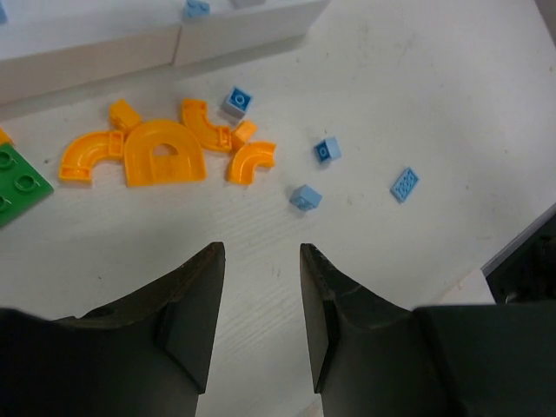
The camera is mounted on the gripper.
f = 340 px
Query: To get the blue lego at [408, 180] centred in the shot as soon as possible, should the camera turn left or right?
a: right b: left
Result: a
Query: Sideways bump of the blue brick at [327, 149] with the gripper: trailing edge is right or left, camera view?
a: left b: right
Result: a
